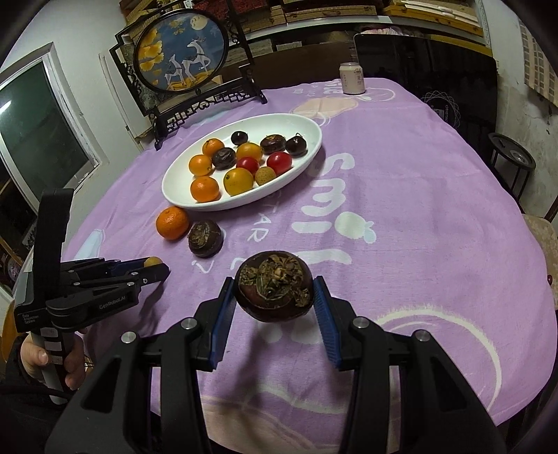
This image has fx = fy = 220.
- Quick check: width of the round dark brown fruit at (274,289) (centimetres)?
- 4.2 cm
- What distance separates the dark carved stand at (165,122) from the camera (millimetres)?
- 600 mm
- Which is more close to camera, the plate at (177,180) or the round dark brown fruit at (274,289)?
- the round dark brown fruit
